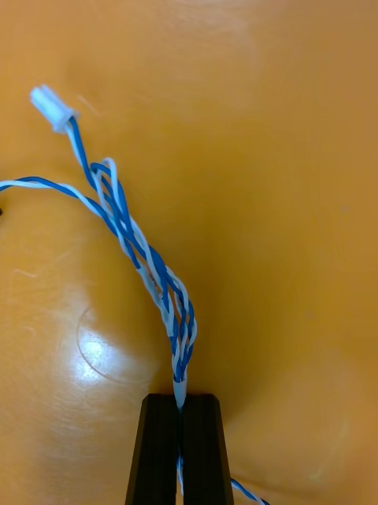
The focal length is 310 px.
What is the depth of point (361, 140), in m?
0.07
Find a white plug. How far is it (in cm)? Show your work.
Position in the image: (43, 99)
Edges: (32, 92), (66, 123)
Apparent size = sqrt((66 - 32)^2 + (123 - 92)^2) = 46 px
Physical size ≈ 1.1 cm
Distance from the camera = focal length * physical size / apparent size = 310 * 1.1 / 46 = 7.4 cm
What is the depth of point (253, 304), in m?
0.09
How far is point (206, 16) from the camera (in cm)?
6.5
